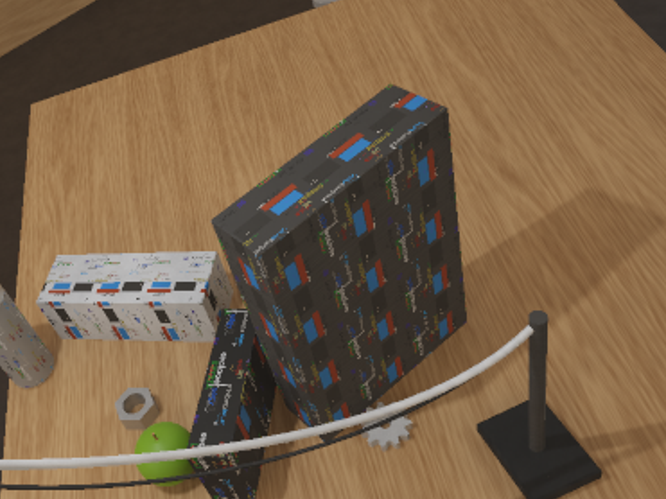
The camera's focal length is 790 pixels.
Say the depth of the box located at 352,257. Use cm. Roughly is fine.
The box located at 352,257 appears at a camera distance of 63 centimetres.
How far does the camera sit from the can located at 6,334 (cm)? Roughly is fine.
From the viewpoint of this photo, the can located at 6,334 is 78 centimetres away.
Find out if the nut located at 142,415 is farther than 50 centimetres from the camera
yep
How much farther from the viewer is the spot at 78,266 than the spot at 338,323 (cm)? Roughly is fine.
Along the optical axis, the spot at 78,266 is offset behind the spot at 338,323 by 20 centimetres.
